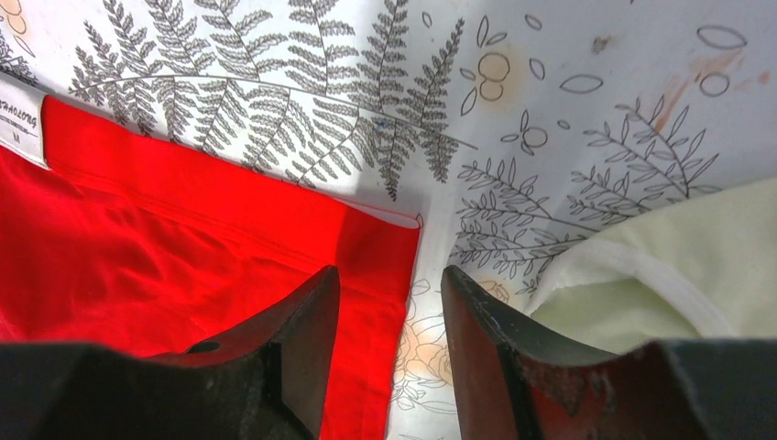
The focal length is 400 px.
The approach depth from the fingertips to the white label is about 6.2 cm.
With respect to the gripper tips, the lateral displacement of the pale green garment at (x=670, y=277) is 8.0 cm to the right.
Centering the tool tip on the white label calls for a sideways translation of 15.2 cm to the left.
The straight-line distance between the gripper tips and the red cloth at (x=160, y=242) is 10.8 cm.
